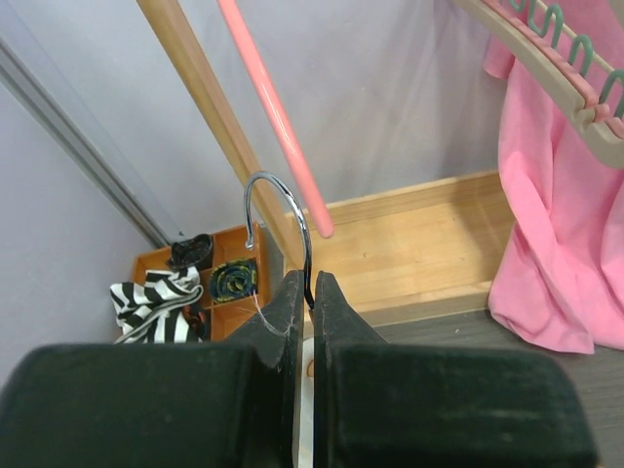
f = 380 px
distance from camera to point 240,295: 638 millimeters.
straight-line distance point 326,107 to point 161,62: 261 millimeters.
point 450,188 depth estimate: 683 millimeters.
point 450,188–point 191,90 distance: 486 millimeters.
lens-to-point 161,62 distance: 566 millimeters.
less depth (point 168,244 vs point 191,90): Point 191,90.
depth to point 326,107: 632 millimeters.
